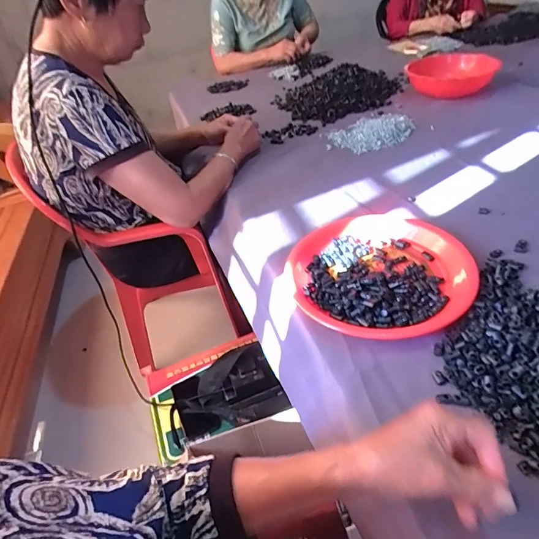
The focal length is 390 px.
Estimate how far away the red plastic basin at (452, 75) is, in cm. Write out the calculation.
Edge pixels: (404, 68), (500, 68)
Physical size ≈ 28.0 cm
Apparent size = 500 - 404 = 96 px
Distance = focal length * physical size / apparent size = 390 * 28.0 / 96 = 113.8 cm
